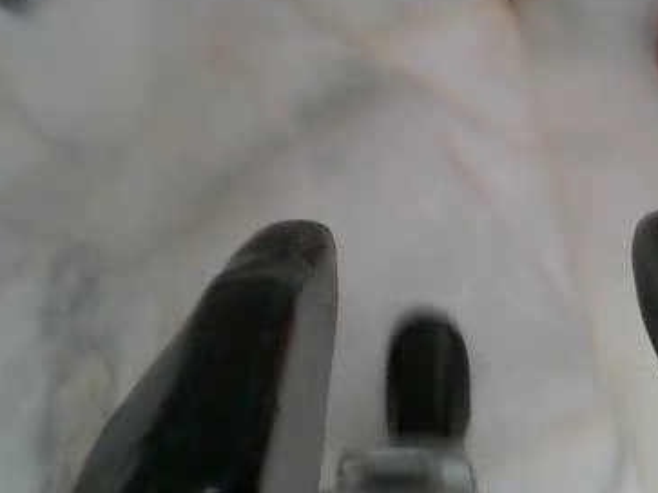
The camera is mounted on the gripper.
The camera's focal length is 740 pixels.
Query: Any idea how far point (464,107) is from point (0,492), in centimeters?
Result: 56.2 centimeters
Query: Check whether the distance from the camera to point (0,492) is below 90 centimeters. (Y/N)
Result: Y
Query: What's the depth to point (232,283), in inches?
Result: 3.0 inches
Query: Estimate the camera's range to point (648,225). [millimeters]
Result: 97 millimeters
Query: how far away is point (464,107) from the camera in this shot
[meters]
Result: 0.658 meters
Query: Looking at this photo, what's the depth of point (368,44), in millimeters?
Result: 688 millimeters
